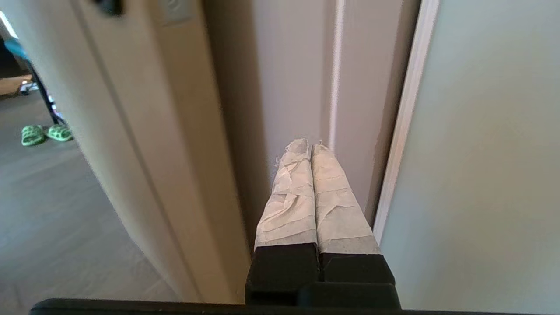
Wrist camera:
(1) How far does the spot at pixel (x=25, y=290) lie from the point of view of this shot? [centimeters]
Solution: 105.1cm
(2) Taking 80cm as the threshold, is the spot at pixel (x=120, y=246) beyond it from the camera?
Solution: yes
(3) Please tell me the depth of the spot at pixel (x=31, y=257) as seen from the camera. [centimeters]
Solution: 117.1cm
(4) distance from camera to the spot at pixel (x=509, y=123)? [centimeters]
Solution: 21.3cm
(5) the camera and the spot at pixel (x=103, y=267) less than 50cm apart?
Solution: no
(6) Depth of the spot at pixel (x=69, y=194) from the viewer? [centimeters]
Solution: 151.7cm
